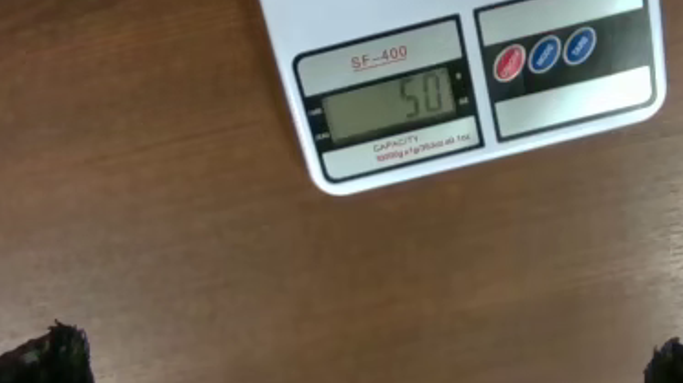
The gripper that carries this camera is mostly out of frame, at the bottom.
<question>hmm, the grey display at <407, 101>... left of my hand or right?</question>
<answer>Right.</answer>
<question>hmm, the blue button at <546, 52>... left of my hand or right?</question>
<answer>Right.</answer>
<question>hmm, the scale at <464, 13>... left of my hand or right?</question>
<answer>Right.</answer>
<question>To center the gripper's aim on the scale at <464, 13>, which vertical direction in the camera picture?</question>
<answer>Up.</answer>
